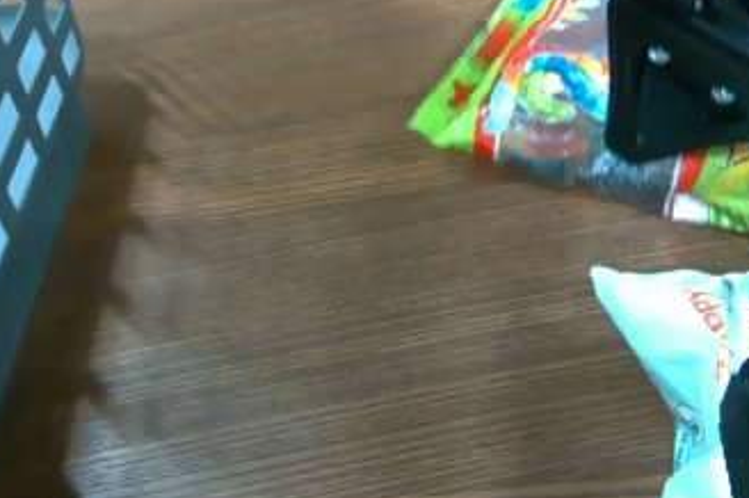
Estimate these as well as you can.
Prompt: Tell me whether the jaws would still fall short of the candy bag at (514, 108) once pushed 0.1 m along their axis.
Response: yes

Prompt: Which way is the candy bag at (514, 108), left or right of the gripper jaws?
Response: right

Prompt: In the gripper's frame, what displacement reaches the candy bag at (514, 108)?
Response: right by 0.067 m; down by 0.047 m; forward by 0.203 m

